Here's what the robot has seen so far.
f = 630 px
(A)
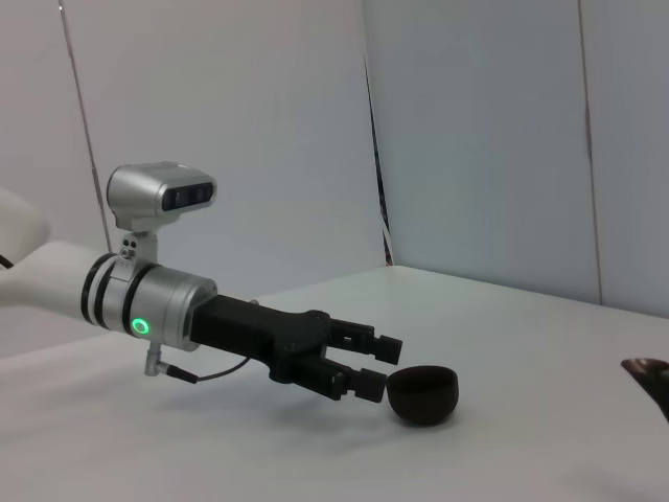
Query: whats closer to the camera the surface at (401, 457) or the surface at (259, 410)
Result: The nearer to the camera, of the surface at (401, 457) and the surface at (259, 410), is the surface at (401, 457).
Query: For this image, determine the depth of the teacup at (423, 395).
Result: The teacup at (423, 395) appears at a camera distance of 0.425 m.
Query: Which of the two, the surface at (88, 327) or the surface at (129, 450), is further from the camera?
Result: Between the surface at (88, 327) and the surface at (129, 450), the more distant from the lens is the surface at (88, 327).
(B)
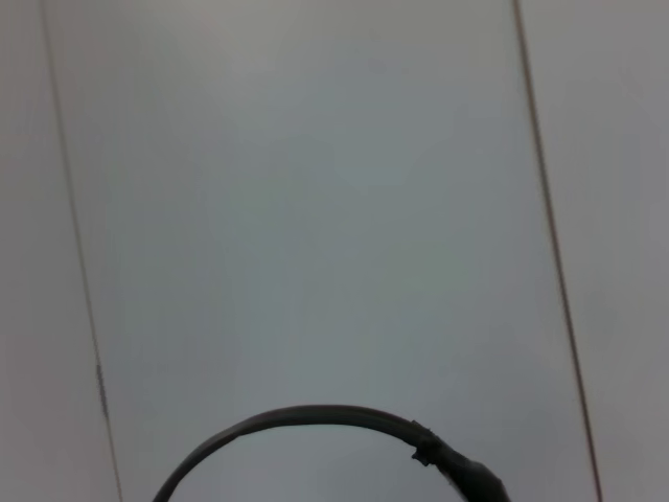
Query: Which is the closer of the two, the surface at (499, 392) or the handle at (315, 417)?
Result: From the camera's viewpoint, the closer of the surface at (499, 392) and the handle at (315, 417) is the surface at (499, 392).
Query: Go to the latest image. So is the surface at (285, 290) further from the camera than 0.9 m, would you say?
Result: no
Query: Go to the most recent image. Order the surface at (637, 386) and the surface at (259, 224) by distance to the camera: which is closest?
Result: Of the two, the surface at (637, 386) and the surface at (259, 224), the one nearest the camera is the surface at (637, 386).
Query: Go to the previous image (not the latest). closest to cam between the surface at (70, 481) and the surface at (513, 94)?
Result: Looking at the surface at (70, 481) and the surface at (513, 94), what sits nearer the lens is the surface at (70, 481).
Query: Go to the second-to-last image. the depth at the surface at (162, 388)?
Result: The estimated depth of the surface at (162, 388) from the camera is 0.578 m.
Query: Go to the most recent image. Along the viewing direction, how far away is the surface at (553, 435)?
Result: The photo places the surface at (553, 435) at a depth of 0.374 m.
